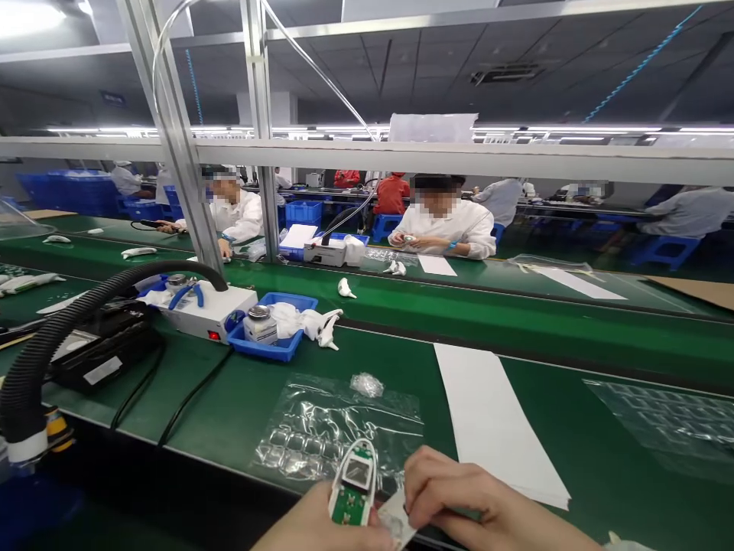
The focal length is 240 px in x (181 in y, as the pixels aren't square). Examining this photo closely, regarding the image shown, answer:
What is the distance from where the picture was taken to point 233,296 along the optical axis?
49.2 centimetres

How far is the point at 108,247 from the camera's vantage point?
0.951 meters

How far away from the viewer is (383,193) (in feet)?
10.887

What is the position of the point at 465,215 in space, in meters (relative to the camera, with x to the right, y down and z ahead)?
(0.426, -0.358, 1.171)

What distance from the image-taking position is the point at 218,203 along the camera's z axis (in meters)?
1.230

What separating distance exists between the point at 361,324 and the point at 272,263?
52.8cm

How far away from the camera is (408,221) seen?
53.23 inches

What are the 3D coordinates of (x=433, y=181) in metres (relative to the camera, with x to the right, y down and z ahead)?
(0.261, -0.507, 1.035)

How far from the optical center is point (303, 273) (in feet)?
3.076

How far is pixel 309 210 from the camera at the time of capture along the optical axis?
317.1 cm

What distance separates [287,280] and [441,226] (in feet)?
2.665

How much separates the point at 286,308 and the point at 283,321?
54 millimetres

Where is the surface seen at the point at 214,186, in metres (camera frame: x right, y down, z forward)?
(-0.839, -0.654, 1.174)

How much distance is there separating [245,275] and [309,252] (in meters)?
0.776

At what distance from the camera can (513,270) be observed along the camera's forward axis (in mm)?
1174

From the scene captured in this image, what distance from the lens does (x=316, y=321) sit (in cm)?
53.5
